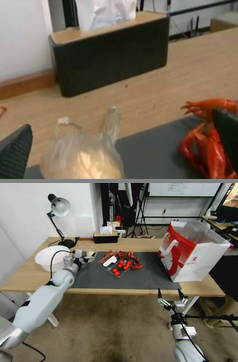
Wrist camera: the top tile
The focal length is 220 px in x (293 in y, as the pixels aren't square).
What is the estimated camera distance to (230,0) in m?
2.86

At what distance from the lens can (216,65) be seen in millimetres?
438

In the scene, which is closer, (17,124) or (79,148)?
(79,148)

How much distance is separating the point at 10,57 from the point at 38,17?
0.08 meters

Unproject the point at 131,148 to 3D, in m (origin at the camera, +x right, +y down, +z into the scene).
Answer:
(0.016, 0.056, 0.274)

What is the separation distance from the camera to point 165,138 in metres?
0.28

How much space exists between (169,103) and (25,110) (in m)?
0.24

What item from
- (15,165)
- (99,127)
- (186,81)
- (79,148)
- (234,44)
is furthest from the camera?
(234,44)

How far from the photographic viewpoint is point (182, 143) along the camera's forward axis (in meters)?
0.25

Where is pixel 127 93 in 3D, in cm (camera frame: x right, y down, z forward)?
(1.4, 0.6, 38.3)

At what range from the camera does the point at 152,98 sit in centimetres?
36.4

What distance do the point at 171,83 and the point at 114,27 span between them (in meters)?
0.13

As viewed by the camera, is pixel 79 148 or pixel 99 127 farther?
pixel 99 127

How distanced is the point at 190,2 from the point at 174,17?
0.22 meters

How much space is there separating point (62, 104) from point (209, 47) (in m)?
0.34

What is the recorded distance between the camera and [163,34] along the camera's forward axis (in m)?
0.42

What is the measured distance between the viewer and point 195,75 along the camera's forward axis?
413mm

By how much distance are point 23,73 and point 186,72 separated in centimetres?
32.0

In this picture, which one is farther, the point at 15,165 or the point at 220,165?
the point at 220,165

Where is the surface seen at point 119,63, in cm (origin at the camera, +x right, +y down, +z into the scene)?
(0.1, -3.5, 40.3)

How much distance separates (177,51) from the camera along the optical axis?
506 millimetres

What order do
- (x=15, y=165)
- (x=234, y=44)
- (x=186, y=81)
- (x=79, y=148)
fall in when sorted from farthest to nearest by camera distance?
(x=234, y=44) → (x=186, y=81) → (x=79, y=148) → (x=15, y=165)

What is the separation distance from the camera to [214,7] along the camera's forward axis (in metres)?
2.84
